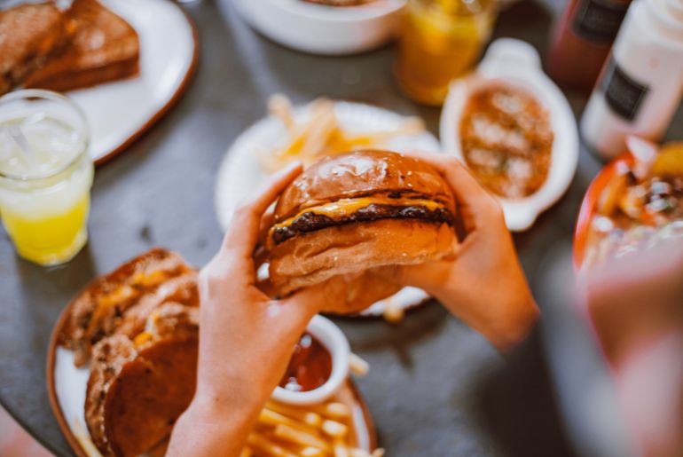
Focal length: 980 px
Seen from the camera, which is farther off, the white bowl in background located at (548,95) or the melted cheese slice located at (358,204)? The white bowl in background
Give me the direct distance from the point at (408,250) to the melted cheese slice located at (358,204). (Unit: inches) 1.7 in
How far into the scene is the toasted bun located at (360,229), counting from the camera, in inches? 24.5 in
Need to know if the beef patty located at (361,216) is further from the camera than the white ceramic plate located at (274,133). No
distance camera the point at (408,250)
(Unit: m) 0.626 m
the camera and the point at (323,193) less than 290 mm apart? No
